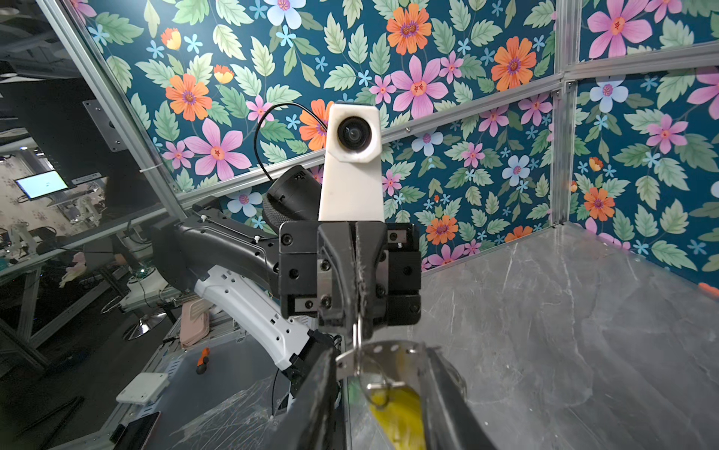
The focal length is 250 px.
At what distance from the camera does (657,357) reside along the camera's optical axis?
413 mm

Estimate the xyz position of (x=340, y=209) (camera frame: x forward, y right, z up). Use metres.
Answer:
(0.181, -0.026, 0.006)

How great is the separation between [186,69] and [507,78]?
2.473 feet

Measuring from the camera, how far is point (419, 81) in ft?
2.045

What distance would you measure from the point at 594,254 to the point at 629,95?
347mm

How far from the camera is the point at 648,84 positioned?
1.658ft

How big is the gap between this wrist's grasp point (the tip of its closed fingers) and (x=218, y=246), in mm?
301

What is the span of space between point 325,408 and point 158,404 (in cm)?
79.9

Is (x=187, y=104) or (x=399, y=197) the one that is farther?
(x=399, y=197)

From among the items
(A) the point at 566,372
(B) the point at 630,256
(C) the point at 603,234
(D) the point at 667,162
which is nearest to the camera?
(A) the point at 566,372

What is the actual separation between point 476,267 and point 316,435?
0.709 metres

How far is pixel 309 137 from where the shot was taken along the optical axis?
2.046 ft

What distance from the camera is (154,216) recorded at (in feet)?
2.116

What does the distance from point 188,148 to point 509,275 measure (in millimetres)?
832

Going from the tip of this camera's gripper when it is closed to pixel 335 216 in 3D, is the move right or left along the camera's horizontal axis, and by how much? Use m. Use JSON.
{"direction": "left", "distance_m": 0.028}

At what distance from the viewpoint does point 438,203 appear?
0.755 metres

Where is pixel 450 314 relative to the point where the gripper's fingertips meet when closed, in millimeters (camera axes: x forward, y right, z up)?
(502, 175, -165)

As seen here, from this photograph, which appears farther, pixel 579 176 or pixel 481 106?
pixel 579 176

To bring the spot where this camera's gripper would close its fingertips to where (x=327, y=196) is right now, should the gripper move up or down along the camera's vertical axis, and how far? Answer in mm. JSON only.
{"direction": "up", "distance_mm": 64}

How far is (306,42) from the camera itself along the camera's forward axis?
0.555m

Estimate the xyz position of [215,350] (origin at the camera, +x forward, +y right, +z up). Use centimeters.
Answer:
(68.8, -44.2, -34.1)

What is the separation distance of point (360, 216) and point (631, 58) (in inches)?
26.92

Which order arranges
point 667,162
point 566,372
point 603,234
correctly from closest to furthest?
point 566,372, point 667,162, point 603,234

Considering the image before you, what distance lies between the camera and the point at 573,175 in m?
0.737

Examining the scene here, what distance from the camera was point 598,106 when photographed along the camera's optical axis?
2.015 ft

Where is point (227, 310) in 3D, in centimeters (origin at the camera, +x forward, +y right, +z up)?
(40.2, -23.9, -14.0)

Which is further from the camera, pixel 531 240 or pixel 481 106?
pixel 531 240
